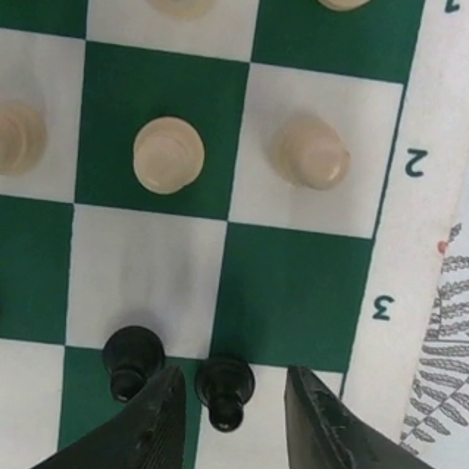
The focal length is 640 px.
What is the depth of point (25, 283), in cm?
15.8
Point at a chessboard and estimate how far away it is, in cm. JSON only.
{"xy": [274, 274], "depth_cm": 16.1}
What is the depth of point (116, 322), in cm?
16.3
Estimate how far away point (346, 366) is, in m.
0.17
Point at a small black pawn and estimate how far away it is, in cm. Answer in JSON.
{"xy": [131, 352], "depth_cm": 15.8}
